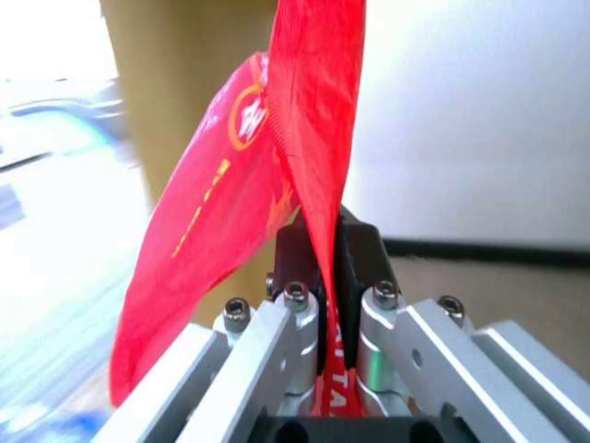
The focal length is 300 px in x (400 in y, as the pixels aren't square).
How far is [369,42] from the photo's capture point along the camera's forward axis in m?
0.723

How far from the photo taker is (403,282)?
2.482ft
